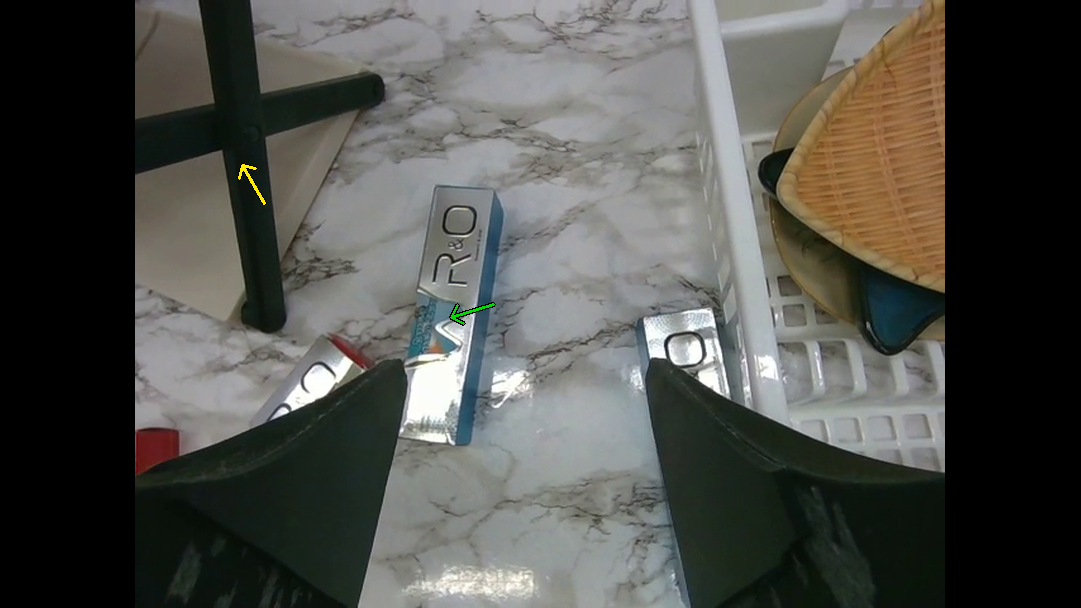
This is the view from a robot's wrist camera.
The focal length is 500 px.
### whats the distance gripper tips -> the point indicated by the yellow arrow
27.8 cm

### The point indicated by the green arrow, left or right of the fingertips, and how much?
left 5.7 cm

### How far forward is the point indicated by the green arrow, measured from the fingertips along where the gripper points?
13.9 cm

